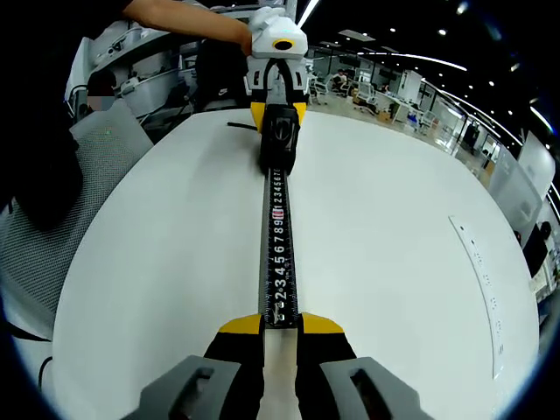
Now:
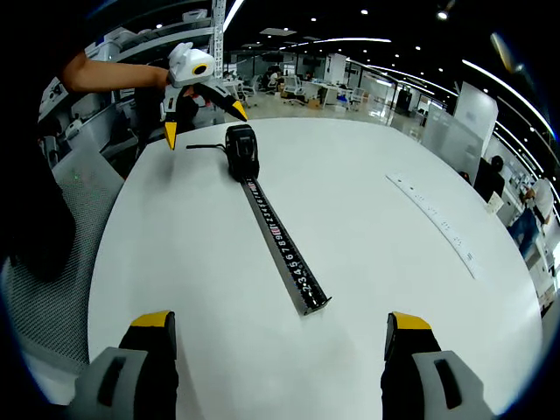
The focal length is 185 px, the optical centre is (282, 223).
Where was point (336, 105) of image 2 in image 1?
[405, 124]
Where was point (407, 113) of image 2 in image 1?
[472, 150]
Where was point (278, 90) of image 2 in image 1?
[351, 95]
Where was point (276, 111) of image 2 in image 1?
[344, 114]
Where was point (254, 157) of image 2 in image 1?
[290, 147]
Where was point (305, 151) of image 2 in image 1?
[360, 158]
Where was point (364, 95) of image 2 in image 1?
[434, 121]
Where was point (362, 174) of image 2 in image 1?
[421, 205]
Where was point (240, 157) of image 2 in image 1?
[271, 141]
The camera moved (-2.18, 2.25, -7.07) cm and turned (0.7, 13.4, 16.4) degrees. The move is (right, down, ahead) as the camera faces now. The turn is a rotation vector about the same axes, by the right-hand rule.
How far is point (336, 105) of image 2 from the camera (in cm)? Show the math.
In image 1: (405, 124)
Lens distortion: too large to triangulate
Depth ≈ 397.6 cm
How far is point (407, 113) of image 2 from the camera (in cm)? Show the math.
In image 1: (472, 150)
Lens distortion: too large to triangulate
Depth ≈ 398.1 cm
